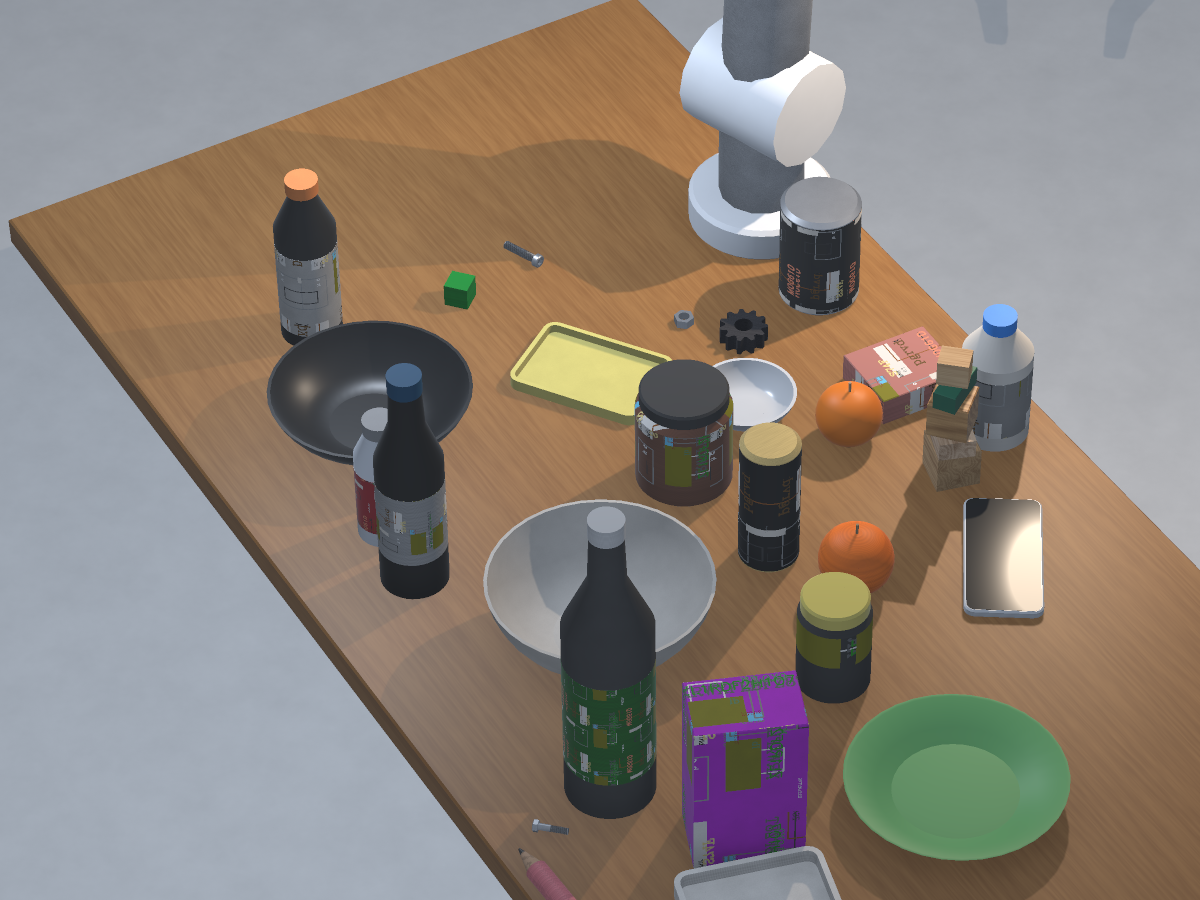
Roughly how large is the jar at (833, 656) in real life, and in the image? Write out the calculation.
True span ≈ 11.2 cm
Opposite edges: (832, 703), (835, 572)
Span in pixels = √((835 − 832)² + (703 − 572)²) = 131 px
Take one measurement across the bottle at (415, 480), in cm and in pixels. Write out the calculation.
True span ≈ 5.9 cm
Opposite edges: (374, 483), (444, 479)
Span in pixels = √((444 − 374)² + (483 − 479)²) = 70 px
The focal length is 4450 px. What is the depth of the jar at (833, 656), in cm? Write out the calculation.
Distance = focal length × true span / span in pixels = 4450 × 11.2 / 131 = 380.5 cm
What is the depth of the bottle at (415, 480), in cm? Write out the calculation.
Distance = focal length × true span / span in pixels = 4450 × 5.9 / 70 = 375.1 cm
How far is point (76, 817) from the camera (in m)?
4.547
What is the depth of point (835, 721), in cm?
369.8
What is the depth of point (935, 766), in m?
3.653
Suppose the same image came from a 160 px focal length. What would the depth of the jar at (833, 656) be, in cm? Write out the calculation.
Distance = focal length × true span / span in pixels = 160 × 11.2 / 131 = 13.7 cm
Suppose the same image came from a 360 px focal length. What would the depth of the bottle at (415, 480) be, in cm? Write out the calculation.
Distance = focal length × true span / span in pixels = 360 × 5.9 / 70 = 30.3 cm
